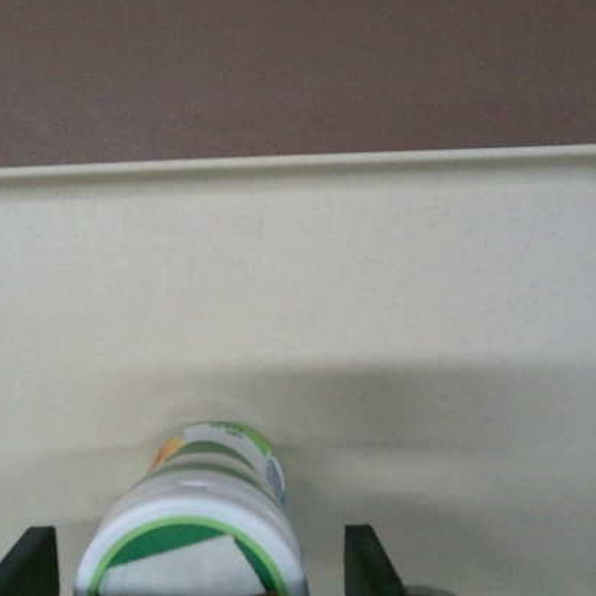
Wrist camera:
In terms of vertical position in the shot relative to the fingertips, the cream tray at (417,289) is further up.
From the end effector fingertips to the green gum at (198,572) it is 3 cm.
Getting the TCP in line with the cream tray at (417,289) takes 7 cm to the right and 7 cm up.
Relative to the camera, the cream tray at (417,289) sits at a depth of 20 cm.
